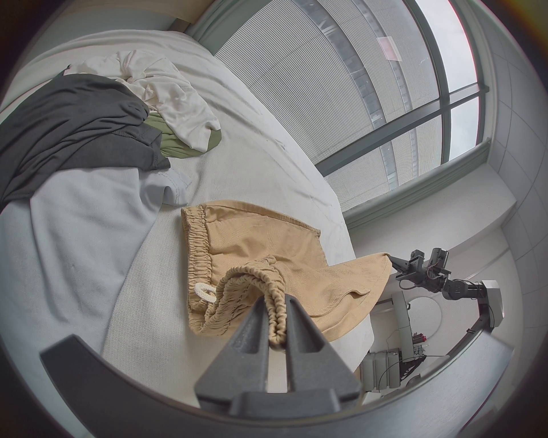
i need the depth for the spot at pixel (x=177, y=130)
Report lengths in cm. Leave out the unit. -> 20.6
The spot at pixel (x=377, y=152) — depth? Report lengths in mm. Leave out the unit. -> 1189
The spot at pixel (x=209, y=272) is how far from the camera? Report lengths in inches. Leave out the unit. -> 6.5
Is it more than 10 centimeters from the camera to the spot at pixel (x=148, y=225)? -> Yes
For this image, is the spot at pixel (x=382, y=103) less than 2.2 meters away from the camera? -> Yes
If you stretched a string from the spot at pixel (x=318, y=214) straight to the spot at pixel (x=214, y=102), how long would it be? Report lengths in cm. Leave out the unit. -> 60.0
